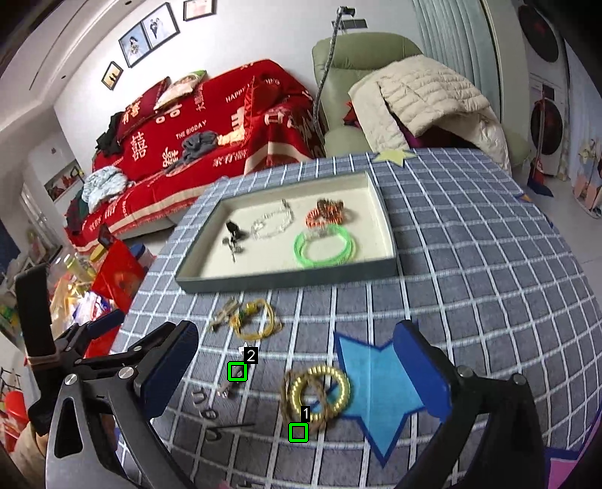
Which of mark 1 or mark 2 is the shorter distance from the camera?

mark 1

